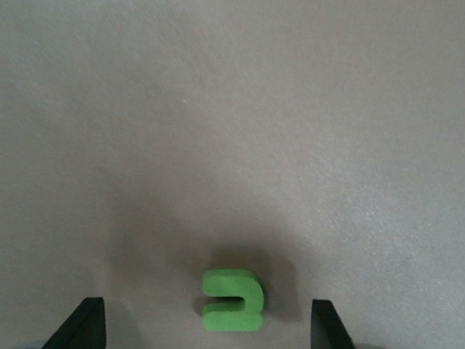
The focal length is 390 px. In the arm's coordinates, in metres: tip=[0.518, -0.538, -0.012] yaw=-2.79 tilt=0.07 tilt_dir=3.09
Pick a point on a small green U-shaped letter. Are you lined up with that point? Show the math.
Small green U-shaped letter: at (253, 299)
Going straight down, the gripper lands at: (207, 324)
Gap right in the picture ≈ 0.019 m
Gap up in the picture ≈ 0.017 m
Picture right, in the arm's axes = (cos(yaw), sin(yaw)) = (cos(-2.79), sin(-2.79)) = (-0.939, -0.344)
Picture up, in the arm's axes = (-sin(yaw), cos(yaw)) = (0.344, -0.939)
Move = gap right * picture right + gap up * picture up = 0.019 * (-0.939, -0.344) + 0.017 * (0.344, -0.939) = (-0.012, -0.022) m
Goal = tip + move = (0.518, -0.538) + (-0.012, -0.022) = (0.506, -0.560) m
Length of the move = sqrt((-0.012)^2 + (-0.022)^2) = 0.025 m
Lined up (within 0.02 m)? 0.025 >= 0.02, so no
